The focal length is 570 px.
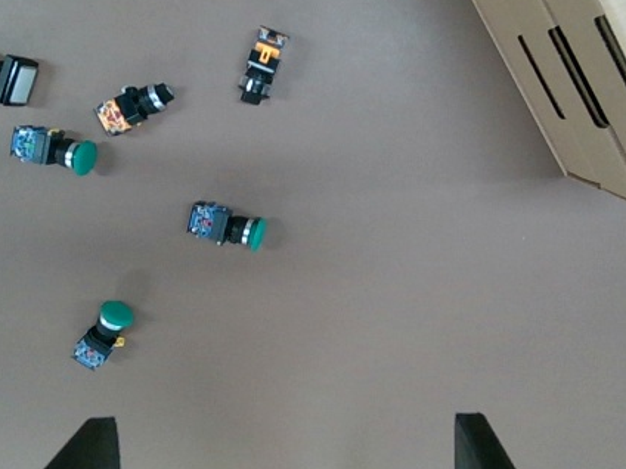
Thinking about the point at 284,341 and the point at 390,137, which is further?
the point at 284,341

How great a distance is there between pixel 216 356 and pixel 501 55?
18.27 inches

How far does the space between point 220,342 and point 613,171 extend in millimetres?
454

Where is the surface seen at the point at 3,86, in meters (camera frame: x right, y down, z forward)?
(-0.312, -0.150, 0.574)

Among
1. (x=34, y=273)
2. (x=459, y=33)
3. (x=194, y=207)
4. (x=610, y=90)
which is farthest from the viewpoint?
(x=34, y=273)

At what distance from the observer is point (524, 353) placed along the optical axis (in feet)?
2.200

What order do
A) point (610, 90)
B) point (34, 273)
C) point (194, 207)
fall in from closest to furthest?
1. point (610, 90)
2. point (194, 207)
3. point (34, 273)

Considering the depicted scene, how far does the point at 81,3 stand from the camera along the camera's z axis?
0.582 metres

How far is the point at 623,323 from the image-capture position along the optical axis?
0.657 m

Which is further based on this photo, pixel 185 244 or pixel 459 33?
pixel 185 244

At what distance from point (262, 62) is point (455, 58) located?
0.201 meters

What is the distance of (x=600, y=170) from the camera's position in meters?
0.506

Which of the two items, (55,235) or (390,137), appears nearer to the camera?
(390,137)

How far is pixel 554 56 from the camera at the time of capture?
452 mm

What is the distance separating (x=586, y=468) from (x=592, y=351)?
0.159 meters

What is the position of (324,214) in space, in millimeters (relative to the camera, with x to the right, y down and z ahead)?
(12, -23, 634)

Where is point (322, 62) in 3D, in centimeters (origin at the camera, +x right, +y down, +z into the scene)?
(1.0, -18.0, 59.0)

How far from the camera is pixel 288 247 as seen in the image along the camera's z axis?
2.116 feet

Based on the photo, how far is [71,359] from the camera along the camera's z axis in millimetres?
690

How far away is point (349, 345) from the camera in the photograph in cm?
67.5

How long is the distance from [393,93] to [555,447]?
0.476 m

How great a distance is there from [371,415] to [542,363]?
8.39 inches

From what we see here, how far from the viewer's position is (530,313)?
2.155ft
